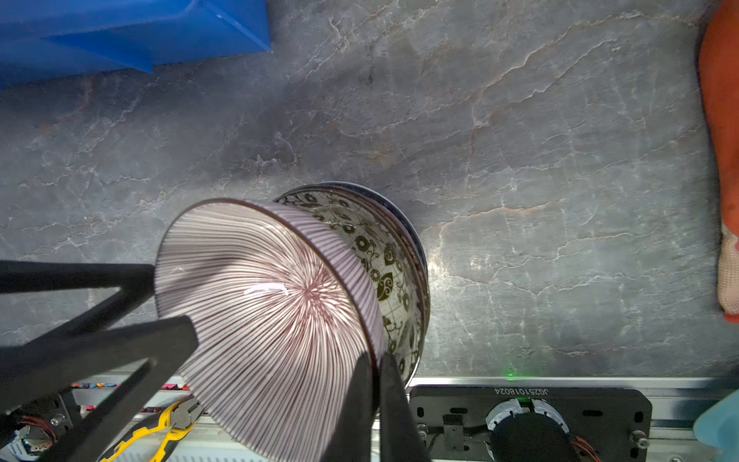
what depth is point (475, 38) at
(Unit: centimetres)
It's 18.0cm away.
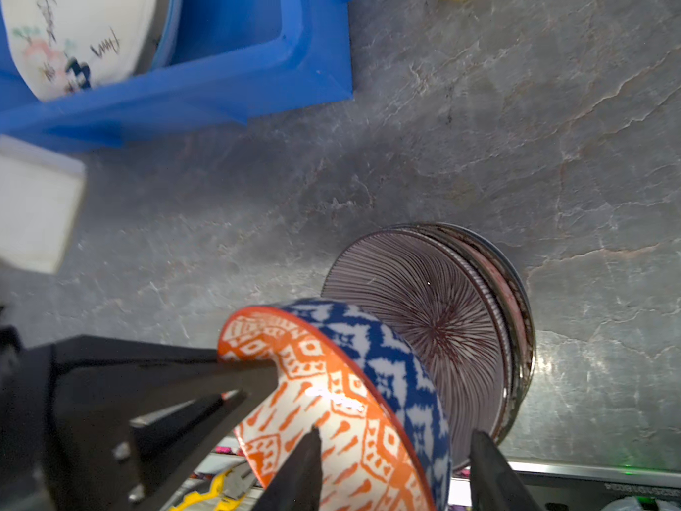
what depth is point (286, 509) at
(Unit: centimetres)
It's 6.8cm away.
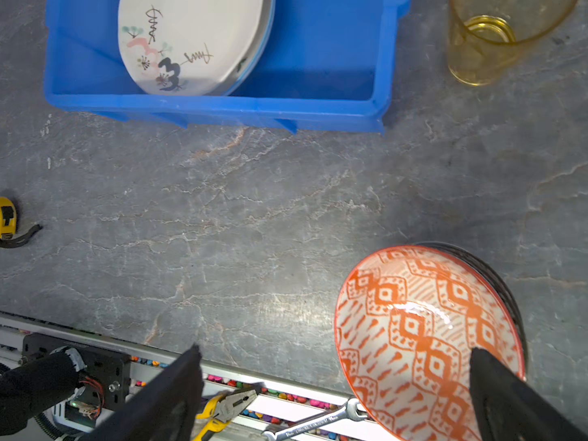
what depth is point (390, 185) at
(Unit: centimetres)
It's 28.1cm away.
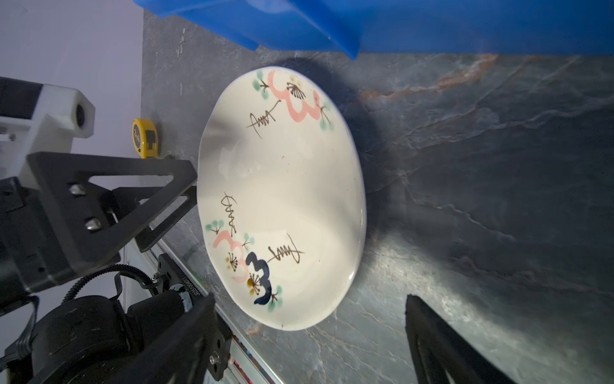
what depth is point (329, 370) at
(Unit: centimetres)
It's 17.5cm away.
